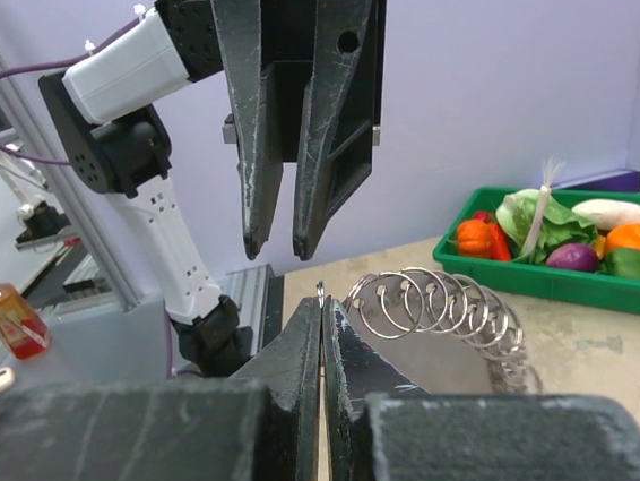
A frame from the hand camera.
Q1. Taking 50 centimetres as the threshold, is the spot at (602, 143) beyond it from the camera?
A1. Yes

Q2. How far from the camera would you say the spot at (35, 62) is? (in centimetres) Round it.
A2. 72 centimetres

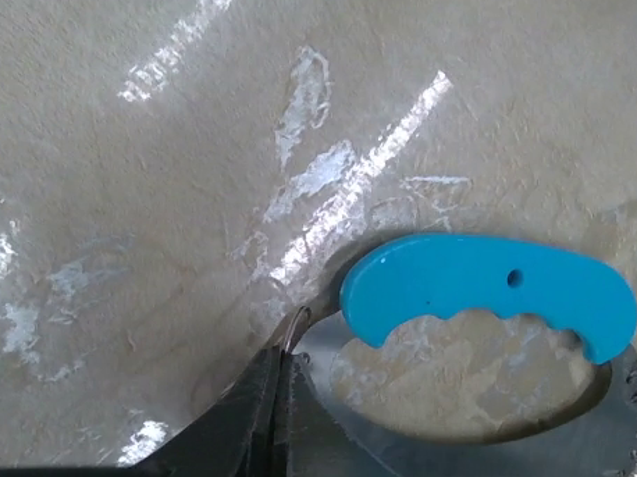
Q3. Taking 40 centimetres as the threshold, is the spot at (595, 458) beyond it from the camera?
A3. No

Q4. How far from the camera would you say the spot at (337, 362) is? (in centimetres) Round it.
A4. 18 centimetres

